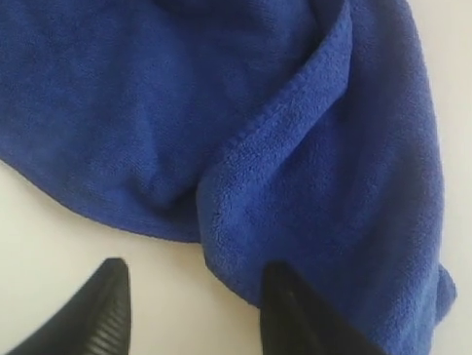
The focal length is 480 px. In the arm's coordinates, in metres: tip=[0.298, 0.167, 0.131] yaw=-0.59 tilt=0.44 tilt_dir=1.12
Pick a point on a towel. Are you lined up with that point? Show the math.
Towel: at (235, 103)
Where the gripper would land: (201, 258)
Gap right in the picture ≈ 0.015 m
Gap up in the picture ≈ 0.074 m
Picture right, in the arm's axes = (cos(yaw), sin(yaw)) = (cos(-0.59), sin(-0.59)) = (0.831, -0.556)
Picture up, in the arm's axes = (-sin(yaw), cos(yaw)) = (0.556, 0.831)
Move = gap right × picture right + gap up × picture up = 0.015 × (0.831, -0.556) + 0.074 × (0.556, 0.831) = (0.054, 0.053) m
Target = tip + move = (0.298, 0.167) + (0.054, 0.053) = (0.352, 0.220) m
Distance to move = √(0.054² + 0.053²) = 0.076 m
Lined up (within 0.02 m)? 0.076 ≥ 0.02, so no
